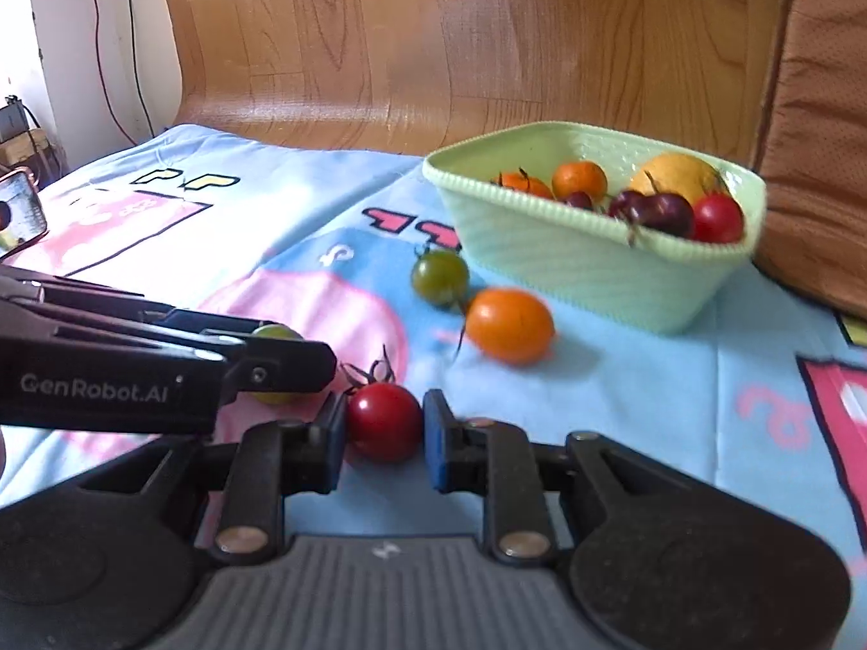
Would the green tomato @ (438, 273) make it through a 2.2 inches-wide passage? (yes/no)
Yes
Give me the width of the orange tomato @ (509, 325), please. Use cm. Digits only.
3.6
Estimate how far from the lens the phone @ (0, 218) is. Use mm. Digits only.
323
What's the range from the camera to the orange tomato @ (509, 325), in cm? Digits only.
17.7
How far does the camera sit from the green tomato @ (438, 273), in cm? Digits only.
21.4
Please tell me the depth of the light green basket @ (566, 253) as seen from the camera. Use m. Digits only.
0.196
